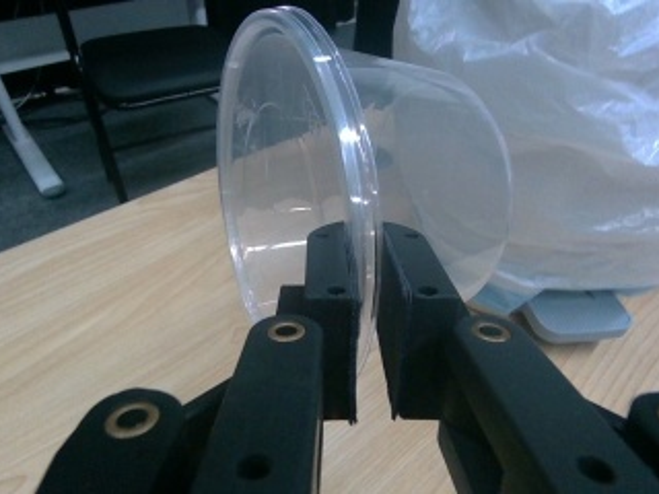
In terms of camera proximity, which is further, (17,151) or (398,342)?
(17,151)

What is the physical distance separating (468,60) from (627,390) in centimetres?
24.5

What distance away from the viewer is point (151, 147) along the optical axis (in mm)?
1567

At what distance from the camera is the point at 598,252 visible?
254mm

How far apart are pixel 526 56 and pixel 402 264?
0.501 ft

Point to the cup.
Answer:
[369, 167]

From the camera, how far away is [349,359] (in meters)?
0.082

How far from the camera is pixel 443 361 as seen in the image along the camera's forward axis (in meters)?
0.079

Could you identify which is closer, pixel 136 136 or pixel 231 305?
pixel 231 305

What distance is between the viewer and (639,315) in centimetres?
34.9

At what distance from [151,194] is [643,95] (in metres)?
0.385

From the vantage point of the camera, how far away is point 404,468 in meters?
0.256

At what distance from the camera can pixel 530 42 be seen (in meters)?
0.192

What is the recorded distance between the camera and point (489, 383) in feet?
0.202

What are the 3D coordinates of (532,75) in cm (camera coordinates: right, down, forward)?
(8.8, -7.5, 19.5)

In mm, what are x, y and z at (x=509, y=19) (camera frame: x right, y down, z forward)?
(79, -100, 197)

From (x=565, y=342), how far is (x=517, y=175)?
0.161 meters

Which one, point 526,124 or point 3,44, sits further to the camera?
point 3,44
